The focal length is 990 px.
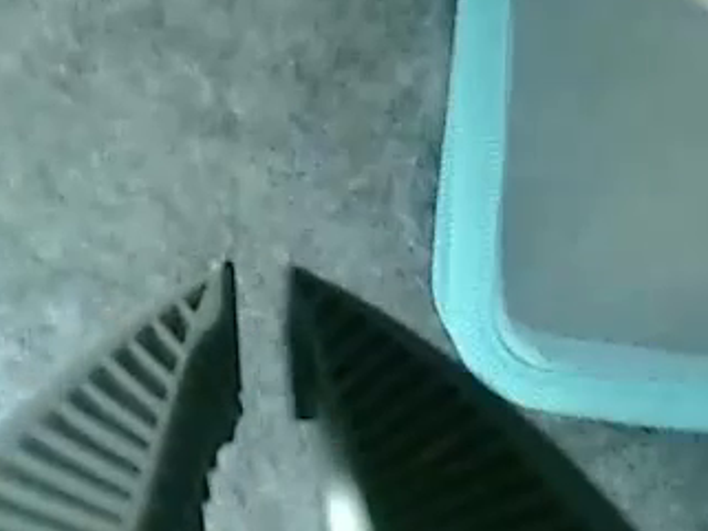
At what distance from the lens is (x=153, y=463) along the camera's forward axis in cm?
9.6

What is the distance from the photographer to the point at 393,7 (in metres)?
0.217

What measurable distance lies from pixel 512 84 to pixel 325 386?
0.399 feet

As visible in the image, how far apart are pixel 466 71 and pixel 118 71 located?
0.273 feet

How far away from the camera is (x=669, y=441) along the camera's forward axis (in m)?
0.218

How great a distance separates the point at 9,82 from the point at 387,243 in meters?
0.098

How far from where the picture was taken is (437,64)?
8.54 inches

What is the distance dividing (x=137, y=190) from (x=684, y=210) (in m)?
0.122

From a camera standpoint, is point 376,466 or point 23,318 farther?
point 23,318

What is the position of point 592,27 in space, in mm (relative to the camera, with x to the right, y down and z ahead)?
(51, -51, 211)

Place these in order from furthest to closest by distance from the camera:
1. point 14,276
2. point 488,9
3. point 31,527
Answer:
point 14,276 > point 488,9 > point 31,527

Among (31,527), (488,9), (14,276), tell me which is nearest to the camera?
(31,527)

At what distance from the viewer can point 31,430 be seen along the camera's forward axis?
100 mm

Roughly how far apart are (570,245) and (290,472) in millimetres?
81

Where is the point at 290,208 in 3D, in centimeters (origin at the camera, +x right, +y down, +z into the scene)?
(-1.5, -1.3, 22.5)

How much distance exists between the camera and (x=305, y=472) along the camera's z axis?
230 mm

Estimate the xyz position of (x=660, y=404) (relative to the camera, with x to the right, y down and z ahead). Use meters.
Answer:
(0.061, 0.027, 0.204)

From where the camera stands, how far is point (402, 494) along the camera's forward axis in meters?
0.094

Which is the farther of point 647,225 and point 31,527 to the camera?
point 647,225

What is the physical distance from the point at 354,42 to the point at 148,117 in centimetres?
5.1

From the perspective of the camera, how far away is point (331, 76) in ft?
0.724

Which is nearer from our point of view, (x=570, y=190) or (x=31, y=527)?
(x=31, y=527)

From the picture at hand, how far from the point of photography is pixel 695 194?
0.694 feet
